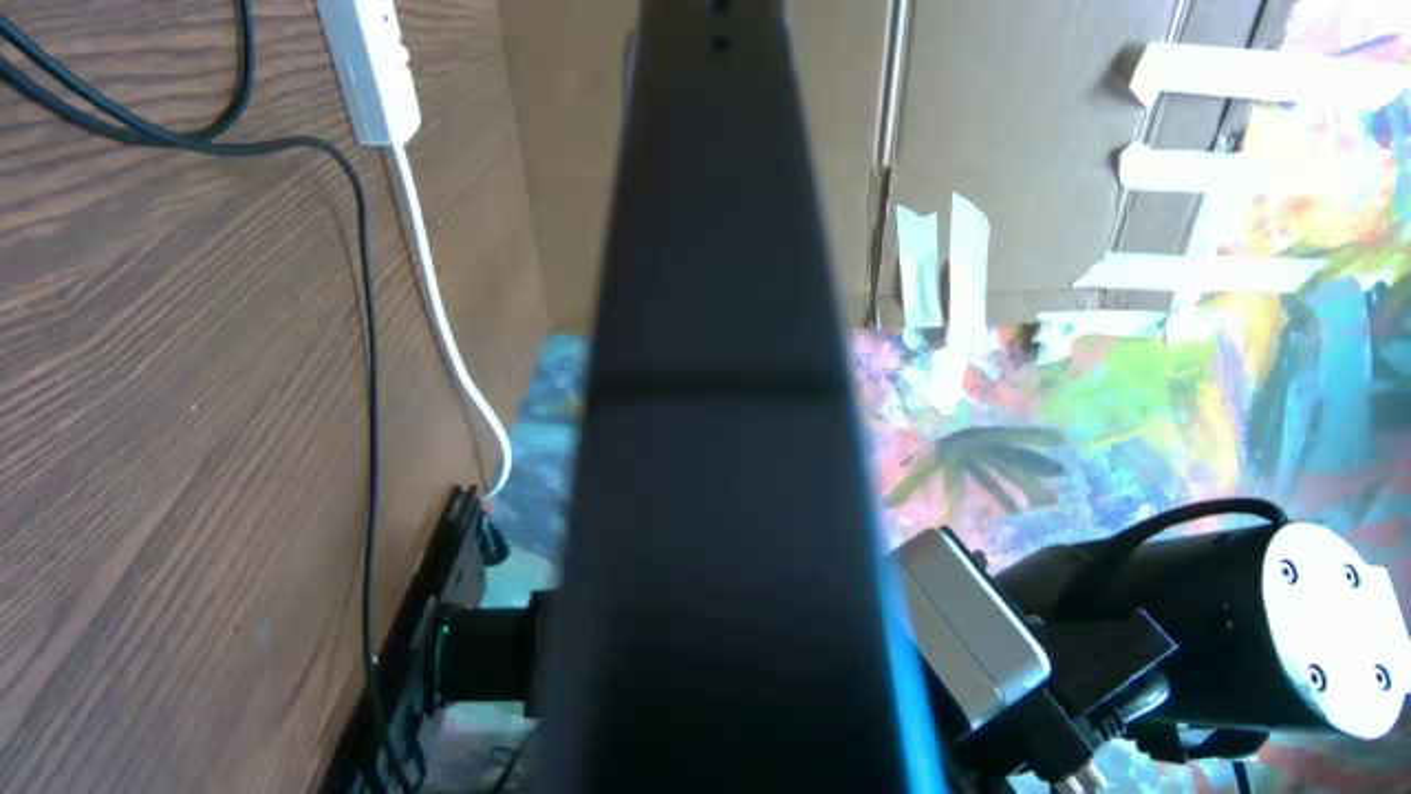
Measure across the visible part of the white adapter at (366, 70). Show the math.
Real size ≈ 4.7 cm
Opposite edges: (338, 79), (408, 58)
Apparent size = √((408 − 338)² + (79 − 58)²) = 73 px
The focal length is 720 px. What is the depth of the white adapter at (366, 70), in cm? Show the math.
Depth = focal length × real size ÷ apparent size = 720 × 4.7 ÷ 73 = 46.4 cm
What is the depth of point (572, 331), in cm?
97.6
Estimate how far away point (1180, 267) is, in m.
0.943
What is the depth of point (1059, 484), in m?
1.125
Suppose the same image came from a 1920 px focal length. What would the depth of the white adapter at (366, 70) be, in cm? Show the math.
Depth = focal length × real size ÷ apparent size = 1920 × 4.7 ÷ 73 = 123.6 cm
